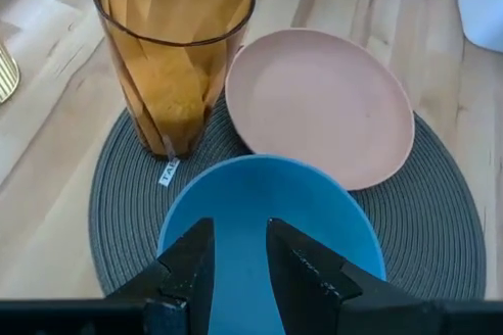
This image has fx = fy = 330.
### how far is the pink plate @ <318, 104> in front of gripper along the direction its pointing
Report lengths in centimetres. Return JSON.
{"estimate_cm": 26.7}

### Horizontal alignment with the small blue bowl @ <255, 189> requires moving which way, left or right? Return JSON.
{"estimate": "right"}

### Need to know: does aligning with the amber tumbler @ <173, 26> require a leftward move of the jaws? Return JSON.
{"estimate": true}

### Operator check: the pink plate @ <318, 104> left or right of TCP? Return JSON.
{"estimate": "right"}

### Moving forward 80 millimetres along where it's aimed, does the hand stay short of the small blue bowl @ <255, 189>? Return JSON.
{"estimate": true}

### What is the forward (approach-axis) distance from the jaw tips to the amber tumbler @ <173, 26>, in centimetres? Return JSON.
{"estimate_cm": 15.7}

